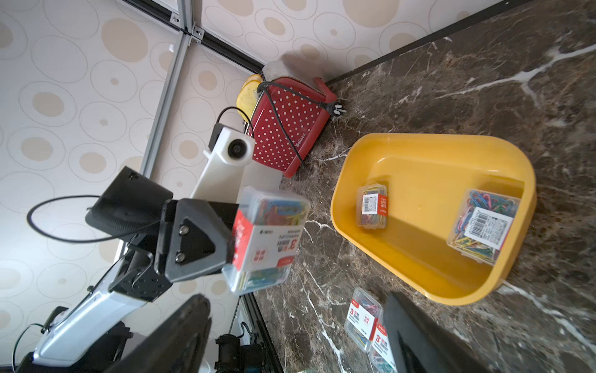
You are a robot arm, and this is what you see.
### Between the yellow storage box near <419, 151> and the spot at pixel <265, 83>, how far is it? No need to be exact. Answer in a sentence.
It comes to 37 cm.

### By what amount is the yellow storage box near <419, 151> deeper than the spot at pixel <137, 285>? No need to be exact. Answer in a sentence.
It's 4 cm farther away.

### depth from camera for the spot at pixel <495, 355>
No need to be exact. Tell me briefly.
Maybe 21 cm.

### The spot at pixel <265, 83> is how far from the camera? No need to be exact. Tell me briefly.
Somewhere near 50 cm.

